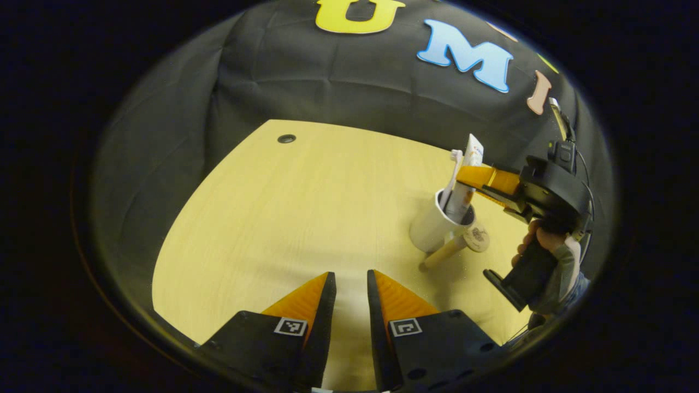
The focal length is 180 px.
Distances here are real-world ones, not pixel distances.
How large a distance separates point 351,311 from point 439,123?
2.335 feet

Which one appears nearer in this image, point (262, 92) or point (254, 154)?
point (254, 154)

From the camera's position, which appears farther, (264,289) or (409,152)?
(409,152)

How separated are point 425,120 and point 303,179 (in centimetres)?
51.7

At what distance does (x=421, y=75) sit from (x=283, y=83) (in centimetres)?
51.8

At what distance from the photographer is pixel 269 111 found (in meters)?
0.584

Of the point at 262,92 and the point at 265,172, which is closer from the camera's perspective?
the point at 265,172

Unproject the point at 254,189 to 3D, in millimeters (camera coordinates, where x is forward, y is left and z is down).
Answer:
(333, 204, -26)

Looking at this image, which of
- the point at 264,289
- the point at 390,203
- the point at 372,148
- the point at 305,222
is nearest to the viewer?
the point at 264,289

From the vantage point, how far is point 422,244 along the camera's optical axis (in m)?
0.283

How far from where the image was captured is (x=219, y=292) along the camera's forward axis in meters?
0.180

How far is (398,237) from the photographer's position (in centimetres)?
30.7

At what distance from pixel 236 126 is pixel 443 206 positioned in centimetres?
87.1

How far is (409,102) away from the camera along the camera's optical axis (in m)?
0.514

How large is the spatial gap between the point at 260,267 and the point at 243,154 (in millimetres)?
359

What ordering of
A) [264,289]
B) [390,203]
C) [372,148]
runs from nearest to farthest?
[264,289]
[390,203]
[372,148]

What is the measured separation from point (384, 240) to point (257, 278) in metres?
0.225

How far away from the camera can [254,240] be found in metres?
0.257

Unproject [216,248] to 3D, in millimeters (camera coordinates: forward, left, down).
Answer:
(232, 237, 96)

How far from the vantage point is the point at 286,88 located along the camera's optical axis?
1.691 feet

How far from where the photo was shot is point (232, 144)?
0.678 metres

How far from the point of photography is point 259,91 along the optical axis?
518 millimetres

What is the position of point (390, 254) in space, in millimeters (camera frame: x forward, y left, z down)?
(279, -68, 104)
